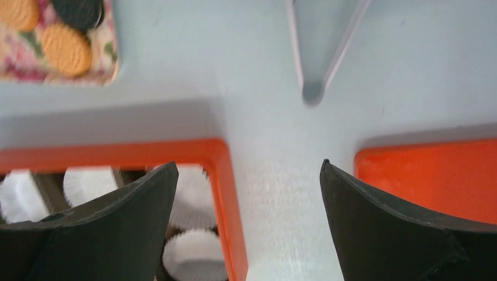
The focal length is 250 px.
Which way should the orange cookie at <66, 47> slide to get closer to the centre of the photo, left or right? Right
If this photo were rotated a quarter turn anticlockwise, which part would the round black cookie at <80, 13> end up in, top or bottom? Bottom
